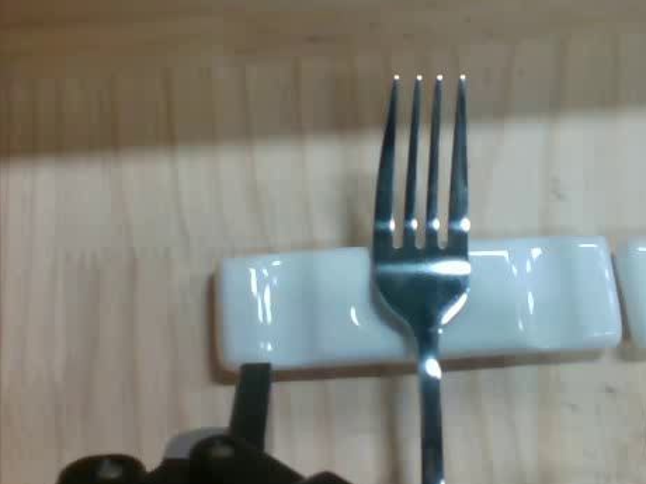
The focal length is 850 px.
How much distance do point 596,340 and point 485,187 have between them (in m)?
0.057

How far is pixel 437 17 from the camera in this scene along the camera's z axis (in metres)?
0.262

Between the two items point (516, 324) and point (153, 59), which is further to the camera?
point (153, 59)

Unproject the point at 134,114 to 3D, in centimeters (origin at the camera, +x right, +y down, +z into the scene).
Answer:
(-6.0, -4.1, 27.1)

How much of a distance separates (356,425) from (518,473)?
47 mm

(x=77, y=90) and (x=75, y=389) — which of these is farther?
(x=77, y=90)

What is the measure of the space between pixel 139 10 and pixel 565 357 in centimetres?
15.9

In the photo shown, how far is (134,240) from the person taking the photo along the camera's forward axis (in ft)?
0.850

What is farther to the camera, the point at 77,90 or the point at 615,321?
the point at 77,90

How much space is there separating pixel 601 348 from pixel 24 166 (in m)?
0.182

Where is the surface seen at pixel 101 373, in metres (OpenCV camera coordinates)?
(-0.064, 0.038, 0.247)

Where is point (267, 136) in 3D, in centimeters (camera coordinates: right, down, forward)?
(-1.8, -3.4, 27.0)

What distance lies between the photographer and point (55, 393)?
9.67 inches

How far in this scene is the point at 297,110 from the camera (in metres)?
0.273

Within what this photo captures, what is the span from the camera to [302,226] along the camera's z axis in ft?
0.858

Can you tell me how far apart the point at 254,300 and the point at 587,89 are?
0.129 meters

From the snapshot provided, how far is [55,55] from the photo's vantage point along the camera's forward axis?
0.865ft

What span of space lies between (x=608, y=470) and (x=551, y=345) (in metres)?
0.038

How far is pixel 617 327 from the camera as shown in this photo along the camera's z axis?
9.67 inches

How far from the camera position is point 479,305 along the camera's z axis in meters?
0.243

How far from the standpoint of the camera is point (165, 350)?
25.0 cm
